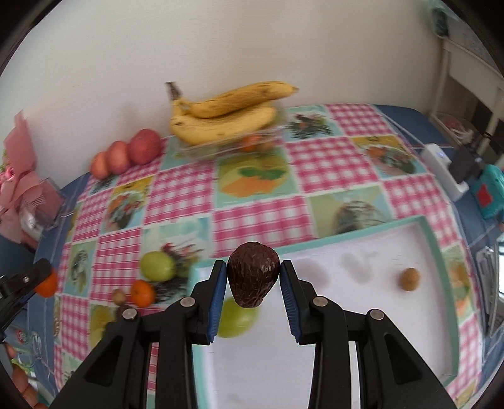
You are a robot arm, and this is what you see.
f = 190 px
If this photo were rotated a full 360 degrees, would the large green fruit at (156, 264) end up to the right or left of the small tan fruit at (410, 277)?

Left

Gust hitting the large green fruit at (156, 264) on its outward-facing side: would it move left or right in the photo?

Right

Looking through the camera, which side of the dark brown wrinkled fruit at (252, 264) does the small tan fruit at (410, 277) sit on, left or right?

Right

